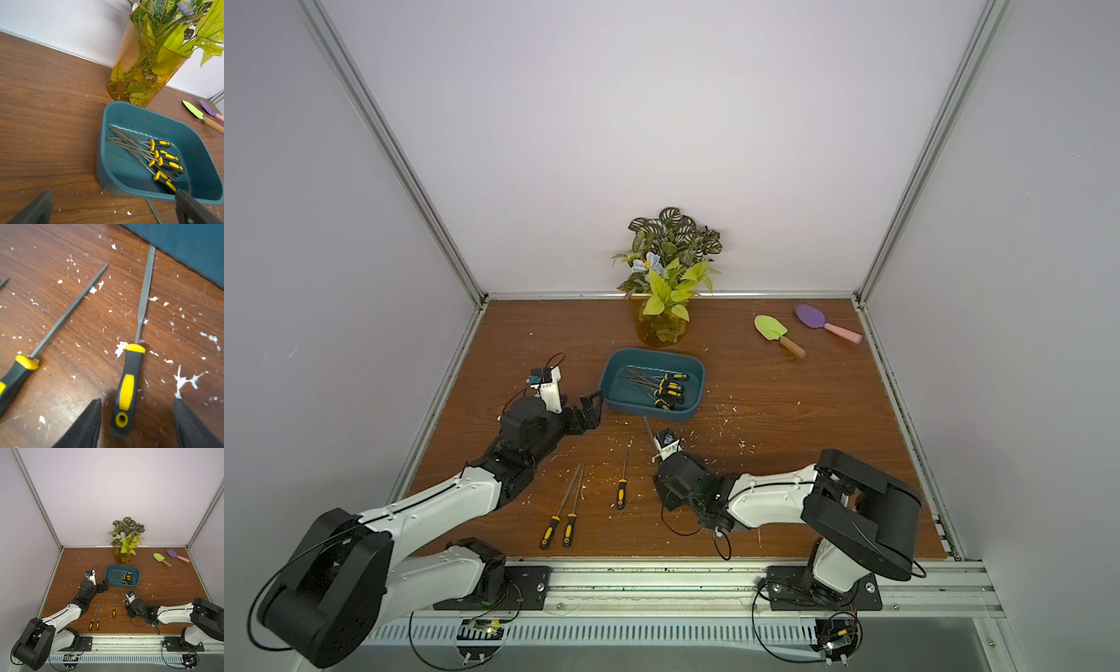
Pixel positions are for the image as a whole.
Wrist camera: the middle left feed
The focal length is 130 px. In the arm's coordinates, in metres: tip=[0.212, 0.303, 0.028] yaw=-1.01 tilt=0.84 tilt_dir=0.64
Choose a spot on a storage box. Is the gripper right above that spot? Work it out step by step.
Storage box: at (220, 253)
Spot straight below the gripper: (129, 406)
Offset right in the picture ≈ 0.073 m
Offset up in the picture ≈ 0.104 m
Picture right, in the arm's axes = (cos(yaw), sin(yaw)) = (cos(-1.01), sin(-1.01)) = (0.532, -0.847)
Picture up, in the arm's axes = (-sin(yaw), cos(yaw)) = (0.847, 0.532)
Move = offset right × picture right + offset up × picture up = 0.073 × (0.532, -0.847) + 0.104 × (0.847, 0.532) = (0.127, -0.007) m
New position = tip + move = (0.212, 0.303) + (0.127, -0.007) = (0.339, 0.296) m
Length of the move = √(0.127² + (-0.007)²) = 0.127 m
Lined up (within 0.02 m)? 0.127 ≥ 0.02, so no
